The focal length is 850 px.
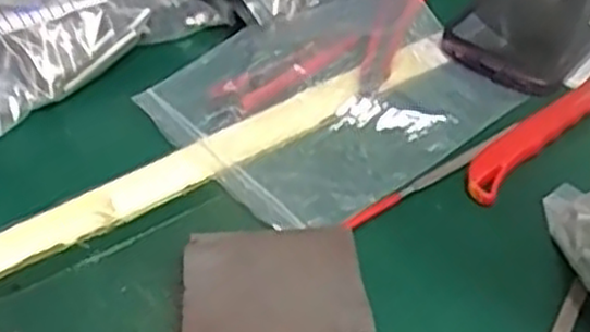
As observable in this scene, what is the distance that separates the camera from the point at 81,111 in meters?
0.531

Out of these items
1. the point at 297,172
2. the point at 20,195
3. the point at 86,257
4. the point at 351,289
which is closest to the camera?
the point at 351,289

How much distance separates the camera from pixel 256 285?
37.5 centimetres

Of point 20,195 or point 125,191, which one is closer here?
point 125,191

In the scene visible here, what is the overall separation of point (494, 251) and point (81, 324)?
0.204m

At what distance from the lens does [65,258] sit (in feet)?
1.370

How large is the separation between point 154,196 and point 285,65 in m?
0.124

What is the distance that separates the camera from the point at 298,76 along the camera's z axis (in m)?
0.517

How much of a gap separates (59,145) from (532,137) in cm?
28.7

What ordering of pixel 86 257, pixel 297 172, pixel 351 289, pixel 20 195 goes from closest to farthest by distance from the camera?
pixel 351 289 → pixel 86 257 → pixel 297 172 → pixel 20 195

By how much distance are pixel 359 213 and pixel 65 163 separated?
0.214 m

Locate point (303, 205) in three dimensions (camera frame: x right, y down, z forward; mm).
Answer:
(4, 20, 440)

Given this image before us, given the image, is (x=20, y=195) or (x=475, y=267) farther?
(x=20, y=195)

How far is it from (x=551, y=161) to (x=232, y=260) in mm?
203

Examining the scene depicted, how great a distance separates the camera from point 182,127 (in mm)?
490

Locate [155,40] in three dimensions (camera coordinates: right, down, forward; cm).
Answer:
(-9.2, -8.3, 55.4)

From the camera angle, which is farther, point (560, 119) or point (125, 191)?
point (560, 119)

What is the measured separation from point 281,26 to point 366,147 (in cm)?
12.4

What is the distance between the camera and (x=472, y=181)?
456 mm

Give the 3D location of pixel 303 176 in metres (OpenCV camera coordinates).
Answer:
(0.004, 0.006, 0.458)

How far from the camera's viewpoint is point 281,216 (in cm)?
43.2

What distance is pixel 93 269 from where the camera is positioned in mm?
407

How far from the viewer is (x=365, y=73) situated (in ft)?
1.721
